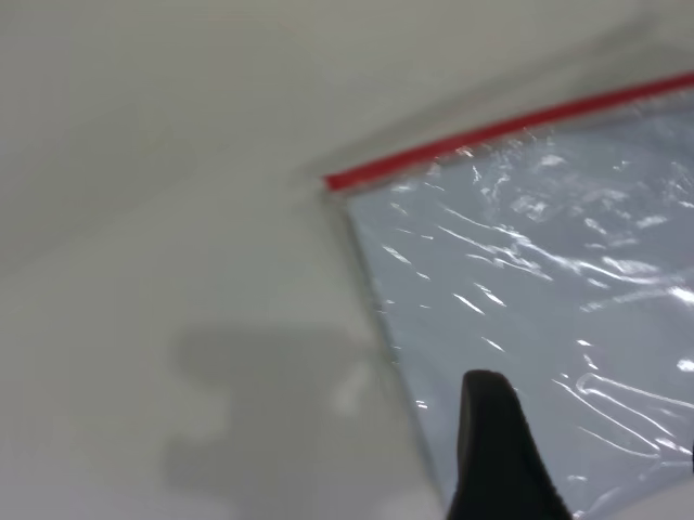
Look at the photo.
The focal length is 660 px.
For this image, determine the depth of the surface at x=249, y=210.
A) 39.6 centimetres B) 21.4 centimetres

A)

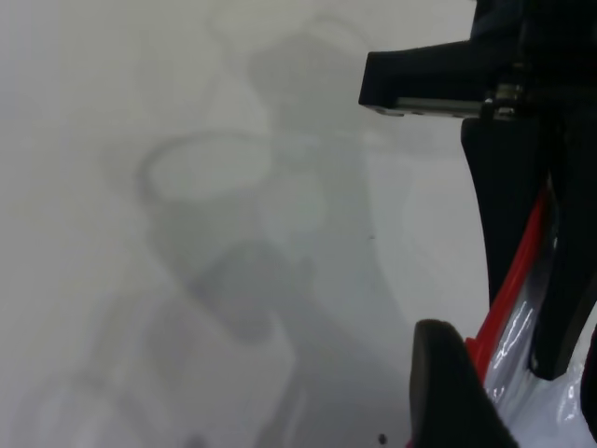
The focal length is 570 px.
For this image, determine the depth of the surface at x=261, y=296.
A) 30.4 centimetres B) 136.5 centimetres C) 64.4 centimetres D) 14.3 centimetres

A)

